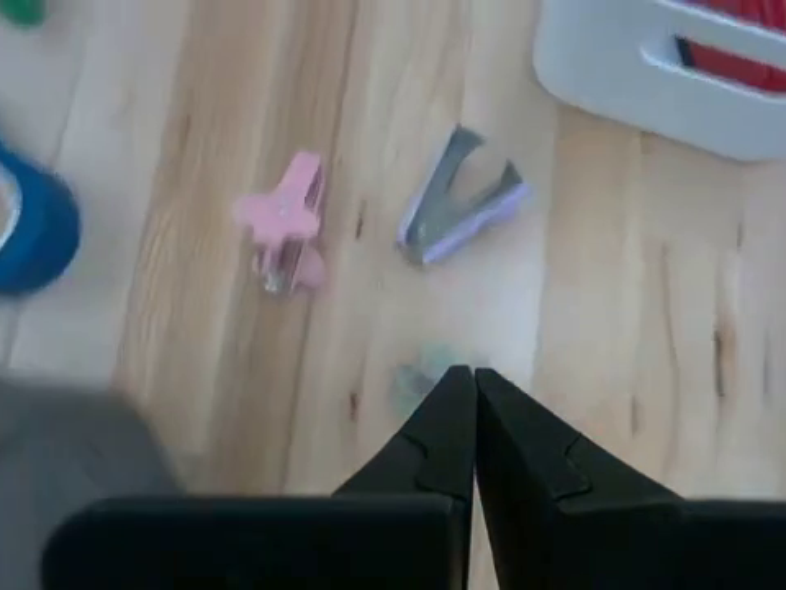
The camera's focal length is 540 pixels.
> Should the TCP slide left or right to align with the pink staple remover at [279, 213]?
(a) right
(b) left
b
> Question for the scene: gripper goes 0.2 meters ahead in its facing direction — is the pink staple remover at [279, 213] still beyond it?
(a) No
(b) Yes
a
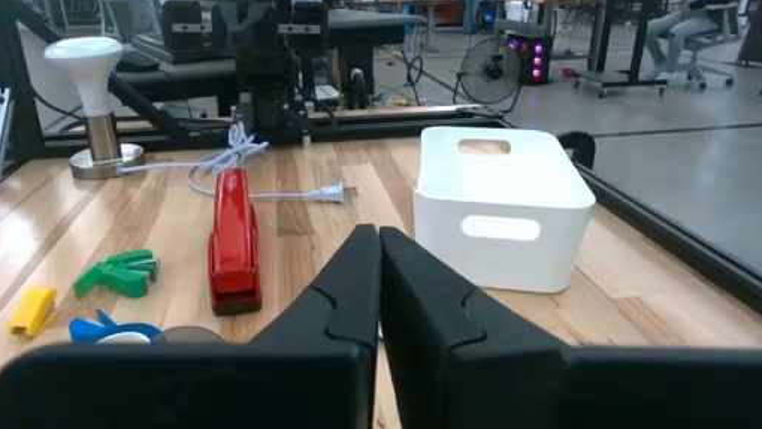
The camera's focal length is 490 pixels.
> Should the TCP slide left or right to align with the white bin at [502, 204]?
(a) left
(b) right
b
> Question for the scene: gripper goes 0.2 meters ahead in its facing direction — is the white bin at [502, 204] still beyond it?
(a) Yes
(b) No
a
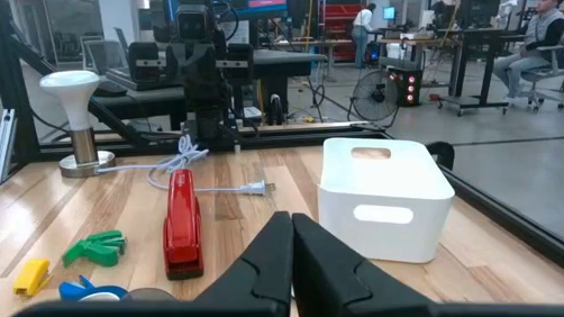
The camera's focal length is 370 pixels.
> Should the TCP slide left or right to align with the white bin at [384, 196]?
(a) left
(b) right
b
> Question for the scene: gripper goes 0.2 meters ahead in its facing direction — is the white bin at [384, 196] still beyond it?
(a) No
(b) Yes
b
